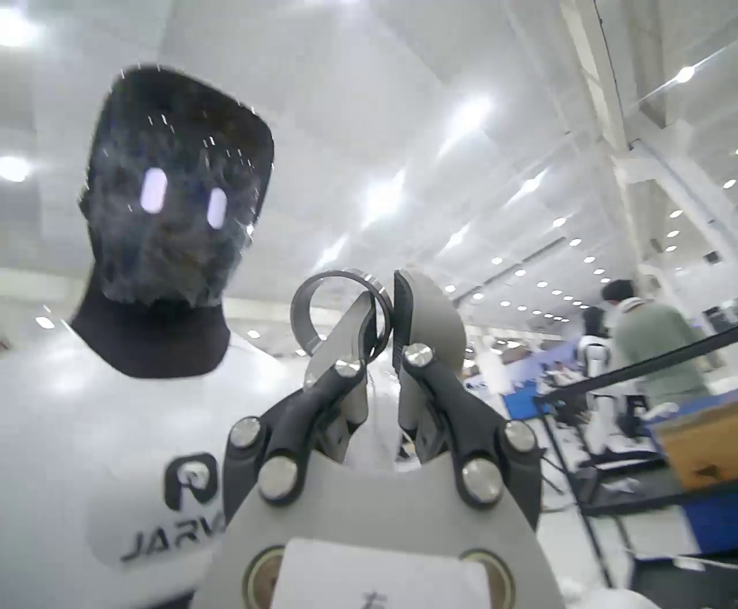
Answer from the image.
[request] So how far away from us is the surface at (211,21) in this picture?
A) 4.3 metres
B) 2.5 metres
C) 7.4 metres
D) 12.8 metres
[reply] B
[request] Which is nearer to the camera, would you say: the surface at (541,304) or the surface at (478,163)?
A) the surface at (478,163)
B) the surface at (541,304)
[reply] A
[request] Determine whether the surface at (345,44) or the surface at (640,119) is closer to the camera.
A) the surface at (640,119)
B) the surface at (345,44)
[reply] B
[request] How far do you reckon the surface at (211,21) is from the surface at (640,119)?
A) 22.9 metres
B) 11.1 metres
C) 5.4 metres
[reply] C
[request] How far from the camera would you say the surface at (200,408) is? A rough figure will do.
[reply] 0.2 metres
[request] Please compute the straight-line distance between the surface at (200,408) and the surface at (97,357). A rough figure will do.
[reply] 0.1 metres
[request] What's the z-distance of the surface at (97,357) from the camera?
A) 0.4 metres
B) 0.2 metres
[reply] B
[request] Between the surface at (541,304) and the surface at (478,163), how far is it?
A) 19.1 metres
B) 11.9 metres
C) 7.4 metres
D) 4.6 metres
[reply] D
